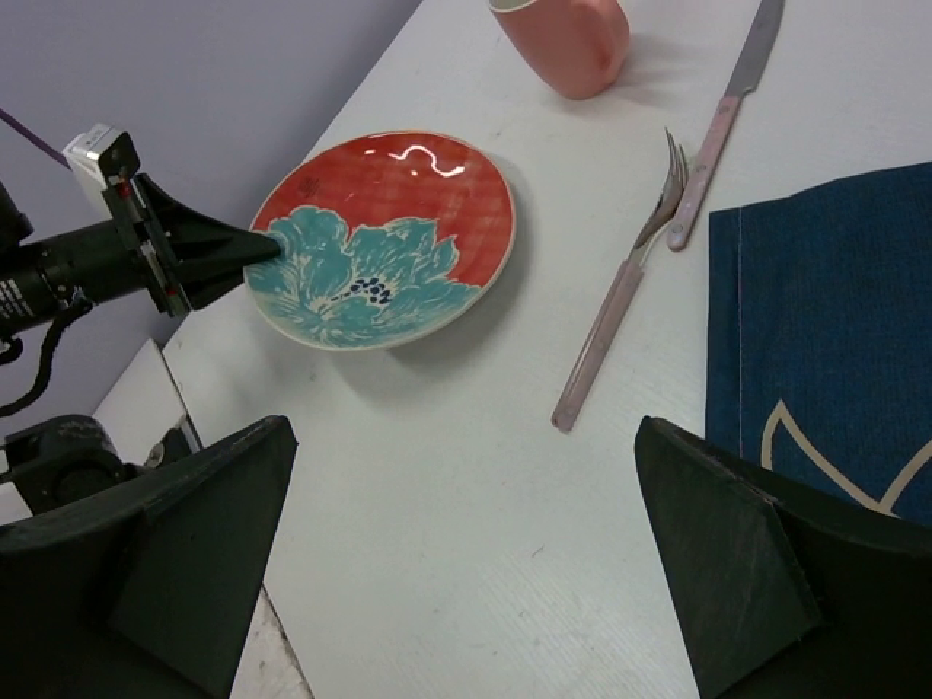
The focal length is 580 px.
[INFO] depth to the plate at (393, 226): 459 millimeters
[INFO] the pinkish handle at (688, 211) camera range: 362 millimeters
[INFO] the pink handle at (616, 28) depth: 404 millimeters
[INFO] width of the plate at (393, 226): 210 millimeters
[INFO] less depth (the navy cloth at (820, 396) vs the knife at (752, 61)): the navy cloth
